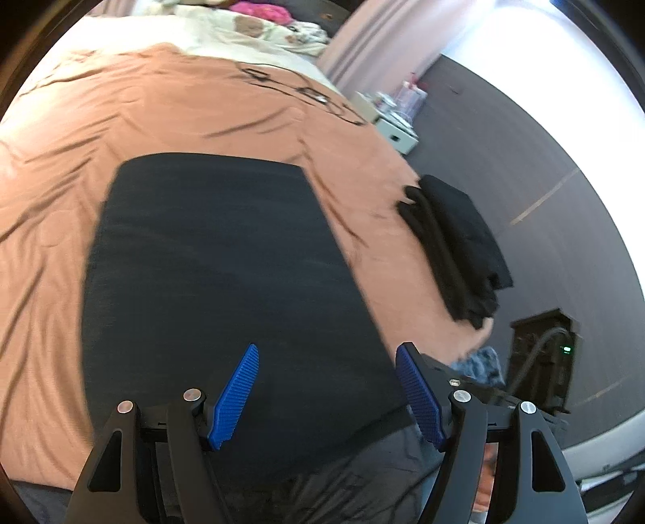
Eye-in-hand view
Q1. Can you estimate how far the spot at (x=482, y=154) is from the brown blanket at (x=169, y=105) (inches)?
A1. About 56.9 inches.

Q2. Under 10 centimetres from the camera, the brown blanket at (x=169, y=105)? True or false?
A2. False

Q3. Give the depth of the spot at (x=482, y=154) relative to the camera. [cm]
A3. Maybe 106.4 centimetres.

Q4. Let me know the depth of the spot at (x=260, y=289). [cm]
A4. 20.4 centimetres from the camera.

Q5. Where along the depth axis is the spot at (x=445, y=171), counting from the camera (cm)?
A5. Estimated at 125.9 centimetres.

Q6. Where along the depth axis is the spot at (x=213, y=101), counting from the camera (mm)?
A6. 360 millimetres or so.

